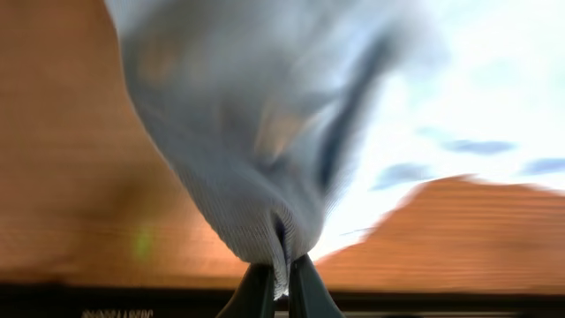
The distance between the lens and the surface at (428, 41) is 11.8 cm.
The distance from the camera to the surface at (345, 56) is 12.0 cm.
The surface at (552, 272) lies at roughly 28.7 cm from the camera.
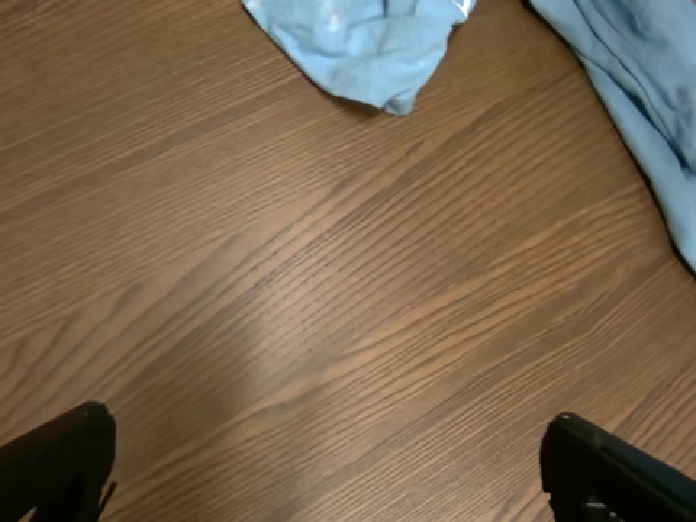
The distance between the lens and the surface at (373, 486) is 35.1 cm.
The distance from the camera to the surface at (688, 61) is 47.3 cm.
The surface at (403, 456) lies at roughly 35.9 cm from the camera.
